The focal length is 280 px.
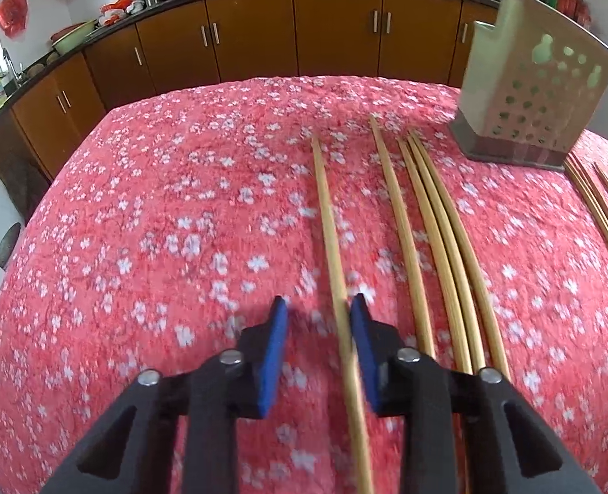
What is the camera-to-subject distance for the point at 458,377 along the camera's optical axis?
0.227 ft

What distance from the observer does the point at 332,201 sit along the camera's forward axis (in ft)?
0.545

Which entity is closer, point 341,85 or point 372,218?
point 372,218

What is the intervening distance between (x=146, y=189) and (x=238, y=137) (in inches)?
3.37

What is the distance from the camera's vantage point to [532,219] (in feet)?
0.486

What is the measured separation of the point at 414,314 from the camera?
0.401 ft

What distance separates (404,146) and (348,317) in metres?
0.138

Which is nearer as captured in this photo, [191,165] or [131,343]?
[131,343]

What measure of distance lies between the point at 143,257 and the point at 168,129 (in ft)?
0.497

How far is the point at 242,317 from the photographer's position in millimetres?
129

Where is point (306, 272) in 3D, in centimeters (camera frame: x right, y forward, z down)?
(0.1, 14.0, 1.3)

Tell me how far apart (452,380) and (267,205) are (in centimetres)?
13.8

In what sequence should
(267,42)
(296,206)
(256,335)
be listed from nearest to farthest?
(256,335)
(296,206)
(267,42)

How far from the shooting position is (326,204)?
0.162 metres

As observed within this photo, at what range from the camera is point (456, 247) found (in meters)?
0.136

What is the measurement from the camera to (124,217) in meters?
0.173

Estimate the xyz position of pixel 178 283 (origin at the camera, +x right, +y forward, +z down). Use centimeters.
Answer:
(-6.9, 14.1, 2.0)

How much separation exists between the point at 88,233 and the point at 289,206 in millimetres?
159

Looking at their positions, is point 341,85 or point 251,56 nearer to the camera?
point 341,85

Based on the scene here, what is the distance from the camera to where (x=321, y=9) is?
0.836m

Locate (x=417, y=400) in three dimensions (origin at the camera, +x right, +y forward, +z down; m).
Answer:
(0.028, 0.058, 0.039)

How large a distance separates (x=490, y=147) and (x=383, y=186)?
105mm

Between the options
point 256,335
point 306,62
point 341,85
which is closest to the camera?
point 256,335
